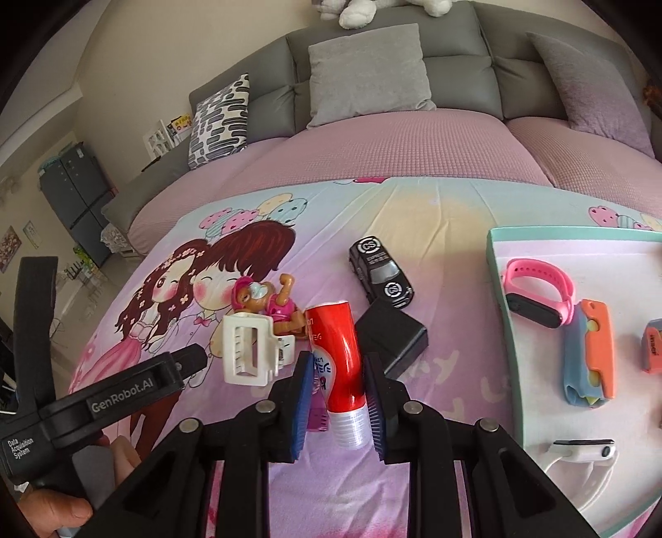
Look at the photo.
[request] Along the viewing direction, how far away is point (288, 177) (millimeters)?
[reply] 455 mm
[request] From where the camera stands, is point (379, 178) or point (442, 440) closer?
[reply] point (442, 440)
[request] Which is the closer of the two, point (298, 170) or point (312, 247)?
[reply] point (312, 247)
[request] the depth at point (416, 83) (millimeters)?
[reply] 519 mm
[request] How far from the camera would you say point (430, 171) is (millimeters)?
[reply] 333 mm
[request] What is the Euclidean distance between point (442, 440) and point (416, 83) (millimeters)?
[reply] 815 mm
